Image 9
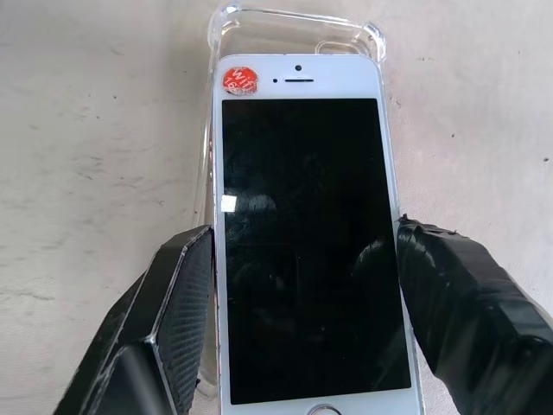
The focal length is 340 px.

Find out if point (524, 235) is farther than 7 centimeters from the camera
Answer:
yes
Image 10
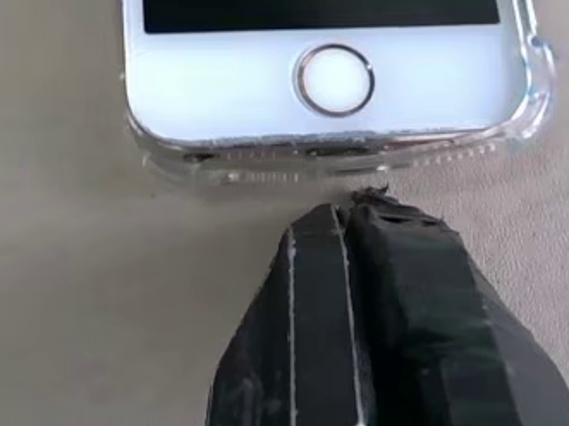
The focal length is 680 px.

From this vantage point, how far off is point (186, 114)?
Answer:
roughly 9.0 centimeters
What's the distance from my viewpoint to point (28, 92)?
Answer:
roughly 9.8 centimeters
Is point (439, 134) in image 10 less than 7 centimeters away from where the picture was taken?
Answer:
no
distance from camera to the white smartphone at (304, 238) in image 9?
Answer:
roughly 9.9 centimeters
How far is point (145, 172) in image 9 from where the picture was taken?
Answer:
roughly 10.7 centimeters
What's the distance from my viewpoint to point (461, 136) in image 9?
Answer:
roughly 12.3 centimeters
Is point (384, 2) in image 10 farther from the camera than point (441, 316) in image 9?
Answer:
yes
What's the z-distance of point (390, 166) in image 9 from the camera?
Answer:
roughly 11.0 centimeters
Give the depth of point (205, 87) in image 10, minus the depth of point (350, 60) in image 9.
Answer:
-2.2 centimeters
